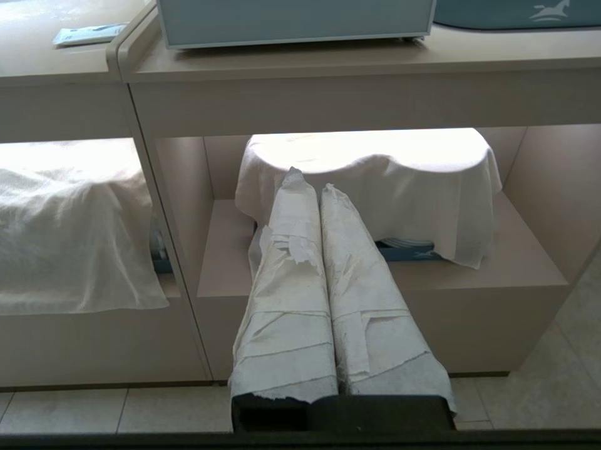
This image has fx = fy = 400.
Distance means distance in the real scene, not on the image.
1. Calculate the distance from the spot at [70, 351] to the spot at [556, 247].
119.0 cm
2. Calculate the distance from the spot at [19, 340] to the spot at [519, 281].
117.4 cm
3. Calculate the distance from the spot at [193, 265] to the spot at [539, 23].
75.6 cm
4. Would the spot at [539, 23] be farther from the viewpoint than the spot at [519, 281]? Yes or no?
No
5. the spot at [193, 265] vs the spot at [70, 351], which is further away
The spot at [70, 351]
